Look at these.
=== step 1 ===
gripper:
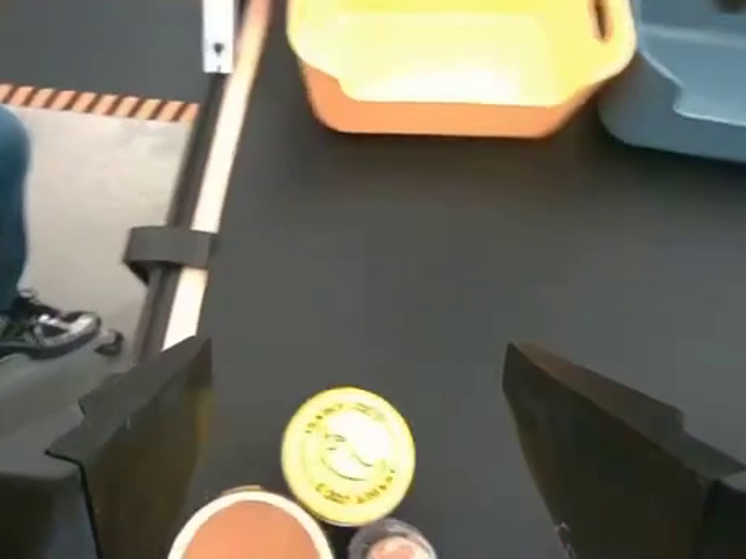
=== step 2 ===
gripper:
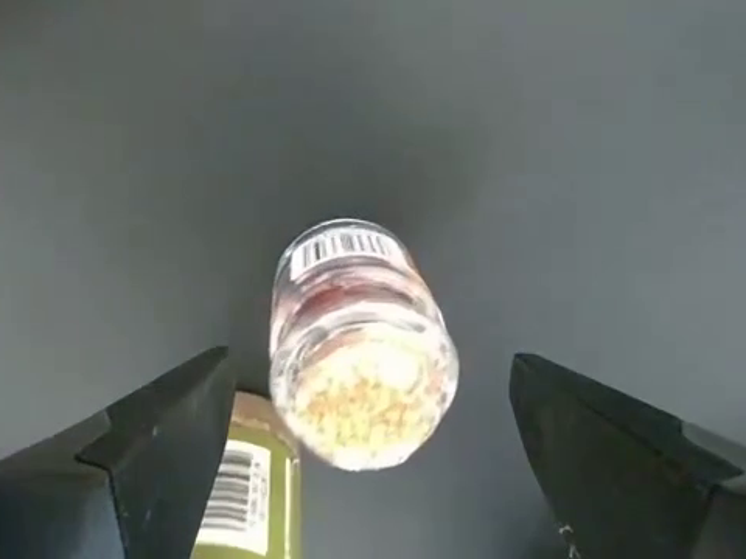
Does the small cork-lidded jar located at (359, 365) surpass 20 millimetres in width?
yes
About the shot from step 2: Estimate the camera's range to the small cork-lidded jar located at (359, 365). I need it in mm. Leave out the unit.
99
